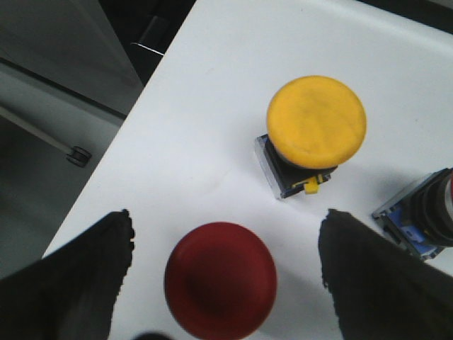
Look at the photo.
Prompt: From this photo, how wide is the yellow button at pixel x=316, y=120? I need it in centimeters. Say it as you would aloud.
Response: four centimetres

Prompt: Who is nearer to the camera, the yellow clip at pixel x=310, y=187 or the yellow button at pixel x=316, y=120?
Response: the yellow button

